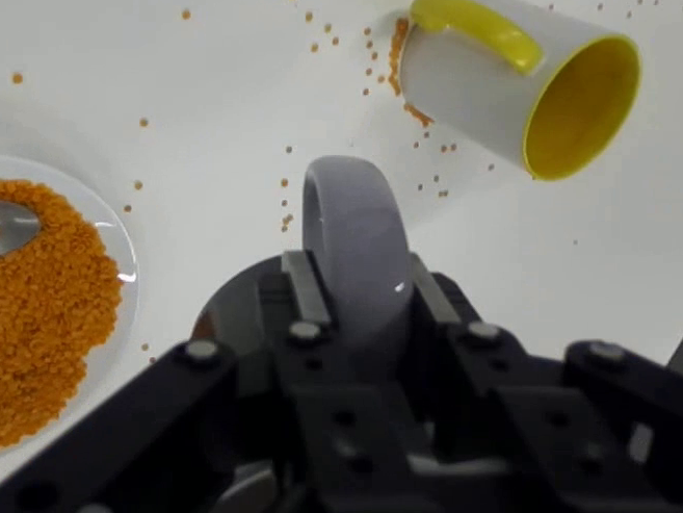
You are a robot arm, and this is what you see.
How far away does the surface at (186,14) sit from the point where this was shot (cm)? 32.4 centimetres
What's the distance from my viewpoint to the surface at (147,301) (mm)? 401 millimetres
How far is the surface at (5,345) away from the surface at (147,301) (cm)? 8.5 centimetres
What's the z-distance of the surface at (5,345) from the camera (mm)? 344 millimetres
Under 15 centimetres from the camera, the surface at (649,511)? yes
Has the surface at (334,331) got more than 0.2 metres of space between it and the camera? no
